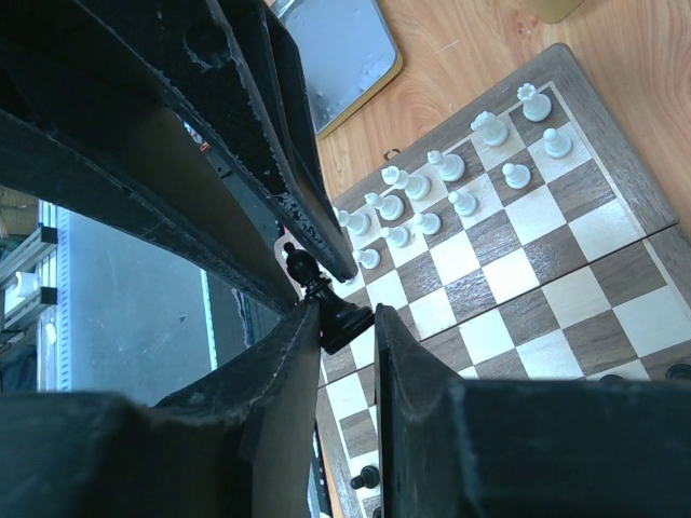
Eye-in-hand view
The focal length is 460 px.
1. depth of the point at (97, 244)
Answer in centimetres. Leave out the unit.
72.1
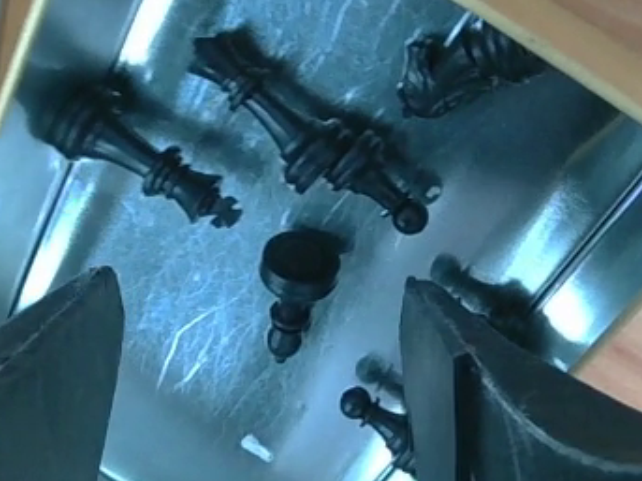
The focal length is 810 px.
2. depth of the point at (532, 109)
Answer in centimetres. Leave out the unit.
16.9
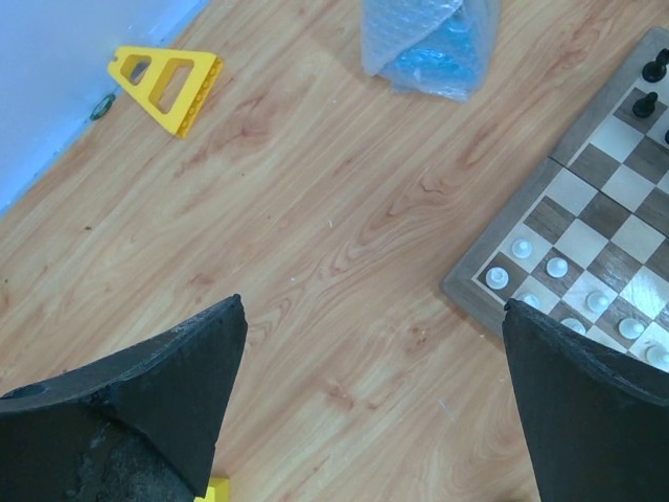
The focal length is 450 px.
3. depth of the point at (463, 392)
Answer in centimetres. Leave out the unit.
37.7
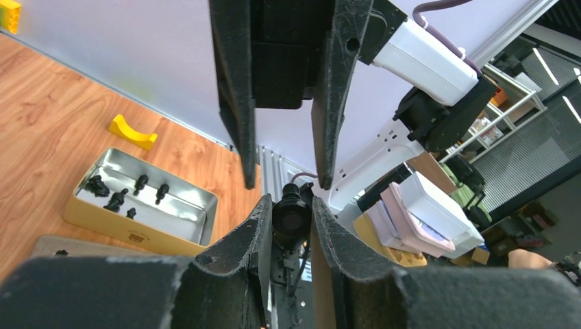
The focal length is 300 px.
4. depth of the point at (528, 177)
Answer in centimetres. Leave out the unit.
389.5
